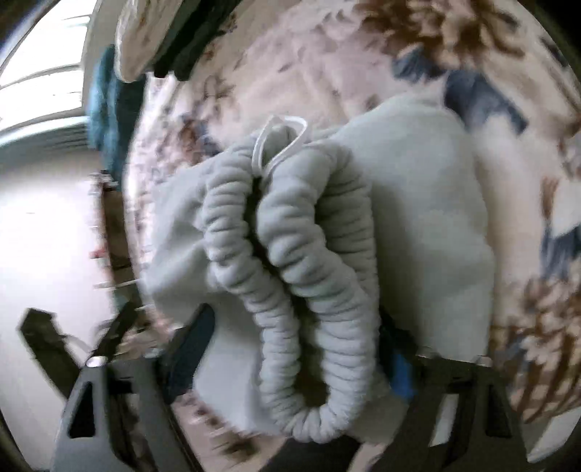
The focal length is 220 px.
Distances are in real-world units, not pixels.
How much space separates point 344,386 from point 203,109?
0.40 metres

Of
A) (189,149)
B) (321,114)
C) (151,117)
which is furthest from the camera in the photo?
(151,117)

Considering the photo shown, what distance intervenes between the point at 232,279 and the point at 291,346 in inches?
1.46

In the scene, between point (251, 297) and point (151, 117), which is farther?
point (151, 117)

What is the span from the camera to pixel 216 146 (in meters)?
0.28

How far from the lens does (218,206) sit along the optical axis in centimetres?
7.3

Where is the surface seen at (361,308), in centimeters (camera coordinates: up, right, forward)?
(-2.2, 2.7, 7.5)

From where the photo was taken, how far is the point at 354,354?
0.07 m

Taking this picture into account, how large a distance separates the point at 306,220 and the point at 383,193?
0.246 ft

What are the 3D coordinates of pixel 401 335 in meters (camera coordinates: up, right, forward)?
(-0.040, 0.050, 0.084)

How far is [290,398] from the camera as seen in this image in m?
0.09

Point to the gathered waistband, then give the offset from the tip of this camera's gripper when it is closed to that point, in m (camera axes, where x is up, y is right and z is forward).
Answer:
(291, 254), offset (0.034, 0.000, -0.061)

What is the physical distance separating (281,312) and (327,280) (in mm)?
23

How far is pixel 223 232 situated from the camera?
72mm

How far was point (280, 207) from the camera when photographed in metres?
0.07

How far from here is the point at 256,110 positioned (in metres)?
0.22

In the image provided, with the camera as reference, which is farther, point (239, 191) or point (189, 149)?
point (189, 149)

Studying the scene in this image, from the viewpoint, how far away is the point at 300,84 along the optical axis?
179 mm
